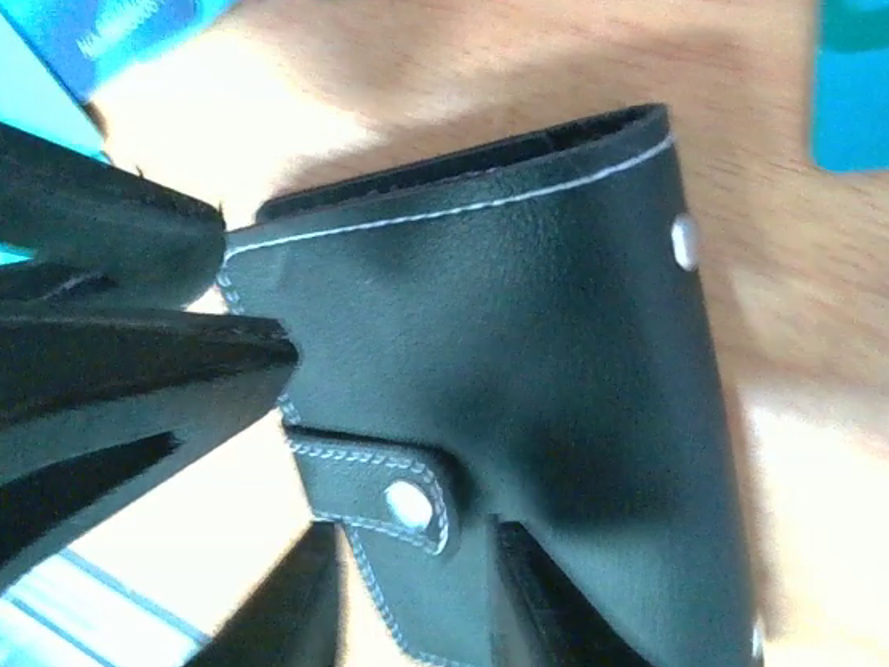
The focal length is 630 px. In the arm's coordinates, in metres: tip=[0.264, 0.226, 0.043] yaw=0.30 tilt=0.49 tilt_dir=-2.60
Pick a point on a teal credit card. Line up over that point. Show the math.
Teal credit card: at (870, 99)
Going straight down, the gripper lands at: (447, 506)
Offset right in the image ≈ 0.040 m
Offset up in the image ≈ 0.064 m
Image right, in the arm's axes = (cos(yaw), sin(yaw)) = (cos(0.30), sin(0.30)) = (0.955, 0.296)
Image up, in the arm's axes = (-sin(yaw), cos(yaw)) = (-0.296, 0.955)
Move = offset right * image right + offset up * image up = 0.040 * (0.955, 0.296) + 0.064 * (-0.296, 0.955) = (0.019, 0.073) m
New position = tip + move = (0.264, 0.226) + (0.019, 0.073) = (0.283, 0.299) m
Distance to move = sqrt(0.019^2 + 0.073^2) = 0.075 m
Already lined up (within 0.02 m)? 0.075 >= 0.02, so no
